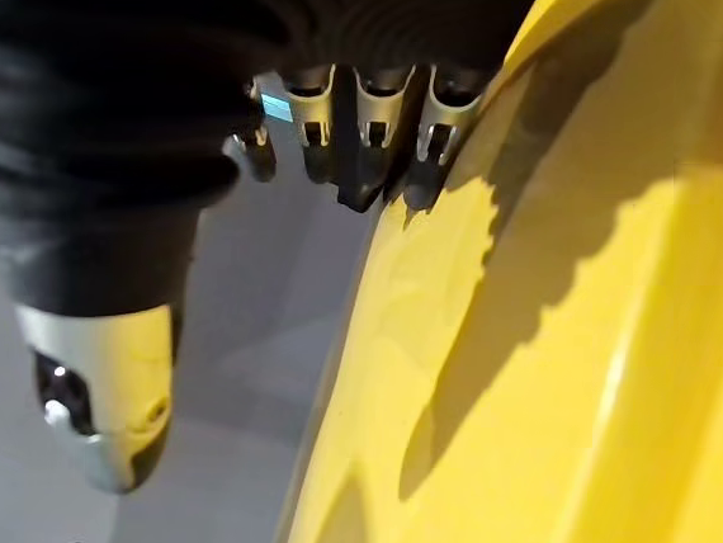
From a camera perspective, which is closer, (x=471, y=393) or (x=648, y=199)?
(x=648, y=199)

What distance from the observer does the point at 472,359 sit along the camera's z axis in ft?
0.438

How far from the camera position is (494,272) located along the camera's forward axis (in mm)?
142

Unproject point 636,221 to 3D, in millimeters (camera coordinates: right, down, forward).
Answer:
(53, -10, 83)

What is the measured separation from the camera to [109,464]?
0.077m

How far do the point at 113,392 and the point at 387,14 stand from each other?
0.281ft

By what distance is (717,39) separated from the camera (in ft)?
0.259

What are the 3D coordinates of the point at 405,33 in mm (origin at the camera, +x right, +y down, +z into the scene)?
(8, -46, 80)

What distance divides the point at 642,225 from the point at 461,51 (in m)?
0.051

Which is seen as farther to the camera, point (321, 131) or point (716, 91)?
point (321, 131)

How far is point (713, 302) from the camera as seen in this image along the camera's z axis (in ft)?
0.249

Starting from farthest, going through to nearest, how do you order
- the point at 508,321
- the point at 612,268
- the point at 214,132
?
the point at 508,321, the point at 612,268, the point at 214,132

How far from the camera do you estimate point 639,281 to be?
0.078 m

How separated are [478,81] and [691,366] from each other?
0.272 feet

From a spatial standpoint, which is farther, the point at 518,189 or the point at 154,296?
the point at 518,189

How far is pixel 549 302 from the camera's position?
9.9 cm

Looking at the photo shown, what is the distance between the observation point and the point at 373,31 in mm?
77

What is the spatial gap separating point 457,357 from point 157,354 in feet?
0.336

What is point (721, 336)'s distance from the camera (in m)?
0.076

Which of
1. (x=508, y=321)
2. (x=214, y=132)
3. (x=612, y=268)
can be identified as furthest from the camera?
(x=508, y=321)

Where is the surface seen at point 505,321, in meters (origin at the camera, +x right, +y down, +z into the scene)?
(0.044, 0.016, 0.127)

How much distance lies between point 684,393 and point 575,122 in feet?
0.233

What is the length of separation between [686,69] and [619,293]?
0.045m
